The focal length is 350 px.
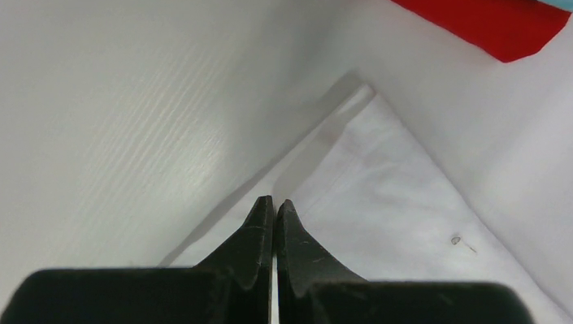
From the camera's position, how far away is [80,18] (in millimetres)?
189

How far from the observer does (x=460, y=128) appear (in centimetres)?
21.1

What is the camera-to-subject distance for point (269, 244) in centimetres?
9.7

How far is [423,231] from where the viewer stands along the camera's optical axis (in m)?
0.224

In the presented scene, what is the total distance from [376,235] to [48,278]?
209 millimetres

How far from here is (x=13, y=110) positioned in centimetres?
19.9

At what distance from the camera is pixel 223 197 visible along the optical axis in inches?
8.45

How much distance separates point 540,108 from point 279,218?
7.19 inches

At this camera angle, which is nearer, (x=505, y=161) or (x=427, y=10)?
(x=427, y=10)

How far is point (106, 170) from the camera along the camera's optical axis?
0.684ft

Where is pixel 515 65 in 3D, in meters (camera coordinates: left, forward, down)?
(-0.131, 0.204, -0.055)

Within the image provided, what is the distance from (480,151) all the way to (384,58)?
0.268ft

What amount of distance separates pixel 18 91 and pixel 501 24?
0.860 ft

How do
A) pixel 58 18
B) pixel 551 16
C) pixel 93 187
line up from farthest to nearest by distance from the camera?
pixel 93 187
pixel 58 18
pixel 551 16

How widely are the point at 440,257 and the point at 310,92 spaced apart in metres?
0.136

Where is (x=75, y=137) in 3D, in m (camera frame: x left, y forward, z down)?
(0.126, 0.203, -0.015)

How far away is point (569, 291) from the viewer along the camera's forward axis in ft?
0.778

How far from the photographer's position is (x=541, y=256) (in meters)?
0.231

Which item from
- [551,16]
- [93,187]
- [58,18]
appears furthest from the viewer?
[93,187]

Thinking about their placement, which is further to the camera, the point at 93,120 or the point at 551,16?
the point at 93,120

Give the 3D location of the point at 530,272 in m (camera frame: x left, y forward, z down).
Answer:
(-0.159, 0.233, 0.072)

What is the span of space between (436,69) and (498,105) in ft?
0.144
